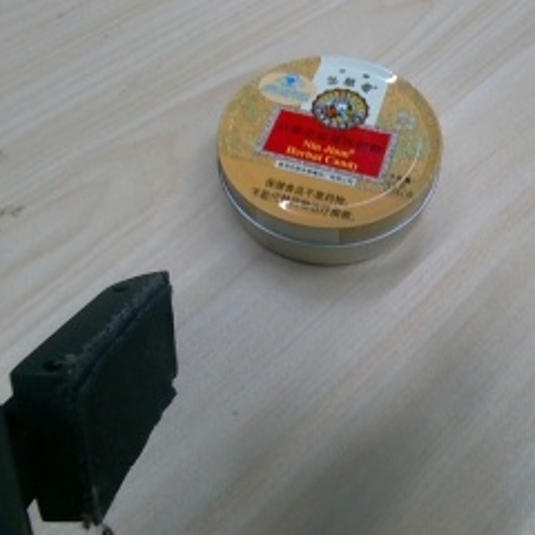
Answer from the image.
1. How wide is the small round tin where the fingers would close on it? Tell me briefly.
In reality, the small round tin is 0.066 meters wide.
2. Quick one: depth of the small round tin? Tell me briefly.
The depth at the small round tin is 0.151 meters.
